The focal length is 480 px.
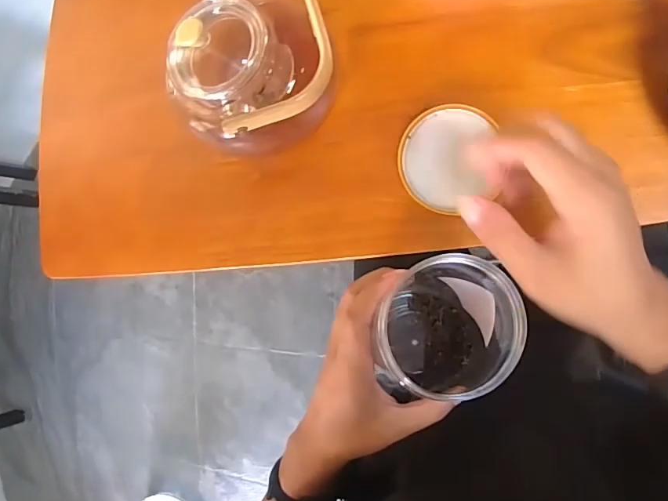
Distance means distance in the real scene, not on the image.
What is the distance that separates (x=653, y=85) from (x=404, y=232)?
9.53 inches

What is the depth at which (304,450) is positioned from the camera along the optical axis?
335mm

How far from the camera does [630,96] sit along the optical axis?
318mm

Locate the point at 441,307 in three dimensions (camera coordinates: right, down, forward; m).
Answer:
(0.087, 0.047, 0.382)

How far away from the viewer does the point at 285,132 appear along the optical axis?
39.1cm

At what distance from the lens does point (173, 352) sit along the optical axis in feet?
4.202

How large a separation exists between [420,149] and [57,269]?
40.7 cm

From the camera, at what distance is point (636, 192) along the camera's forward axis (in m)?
0.321

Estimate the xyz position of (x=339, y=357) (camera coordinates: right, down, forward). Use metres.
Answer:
(0.003, 0.070, 0.310)

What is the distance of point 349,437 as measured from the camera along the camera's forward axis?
0.319 meters

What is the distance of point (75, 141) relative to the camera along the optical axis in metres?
0.456

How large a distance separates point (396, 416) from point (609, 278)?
0.169 meters

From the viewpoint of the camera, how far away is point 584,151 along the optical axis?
204 millimetres

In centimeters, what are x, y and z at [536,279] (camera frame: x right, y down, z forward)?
(9.9, 1.6, 22.2)

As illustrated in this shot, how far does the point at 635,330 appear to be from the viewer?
0.219 m
